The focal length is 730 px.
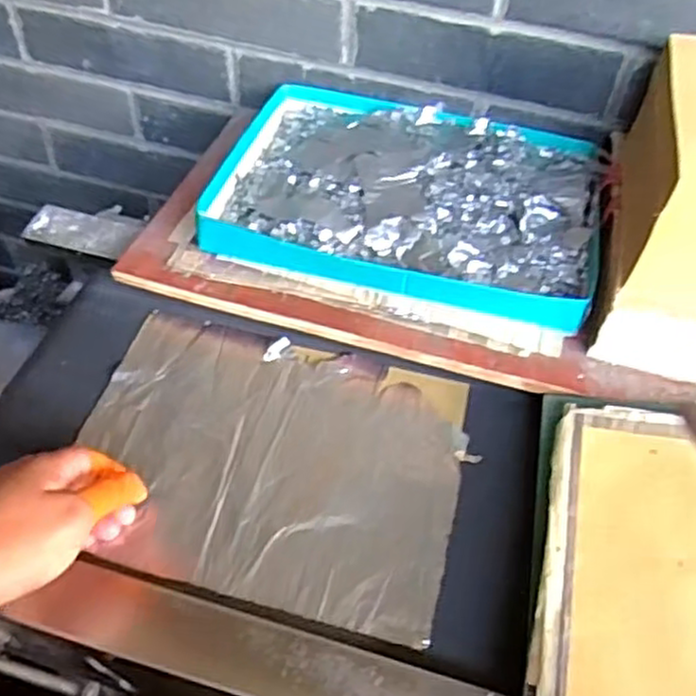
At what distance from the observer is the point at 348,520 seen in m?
0.46

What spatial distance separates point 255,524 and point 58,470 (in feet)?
0.41

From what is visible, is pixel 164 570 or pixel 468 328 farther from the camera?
pixel 468 328

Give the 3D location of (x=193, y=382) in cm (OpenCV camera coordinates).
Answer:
(-11.1, 2.5, 52.0)

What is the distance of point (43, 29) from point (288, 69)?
0.27m

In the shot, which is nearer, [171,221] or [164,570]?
[164,570]

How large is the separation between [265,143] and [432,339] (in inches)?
10.63

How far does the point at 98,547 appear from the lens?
441 mm

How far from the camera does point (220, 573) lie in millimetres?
433

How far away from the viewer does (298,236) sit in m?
0.56

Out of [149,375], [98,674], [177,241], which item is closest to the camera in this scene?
[98,674]

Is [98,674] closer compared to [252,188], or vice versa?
[98,674]

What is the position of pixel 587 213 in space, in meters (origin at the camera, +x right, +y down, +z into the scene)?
(0.195, -0.109, 0.590)

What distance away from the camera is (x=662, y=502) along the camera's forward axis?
416 millimetres

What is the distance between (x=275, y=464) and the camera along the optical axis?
0.48m

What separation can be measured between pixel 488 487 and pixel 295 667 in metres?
0.17

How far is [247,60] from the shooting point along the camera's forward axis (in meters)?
0.69

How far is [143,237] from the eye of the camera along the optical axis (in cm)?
58.2

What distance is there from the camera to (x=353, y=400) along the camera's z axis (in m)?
0.52

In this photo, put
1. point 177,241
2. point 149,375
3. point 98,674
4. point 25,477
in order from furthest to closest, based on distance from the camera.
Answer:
point 177,241 → point 149,375 → point 98,674 → point 25,477

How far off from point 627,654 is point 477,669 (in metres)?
0.08

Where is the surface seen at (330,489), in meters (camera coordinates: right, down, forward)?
(-0.011, 0.092, 0.472)

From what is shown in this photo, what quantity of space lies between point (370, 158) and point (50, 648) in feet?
1.42
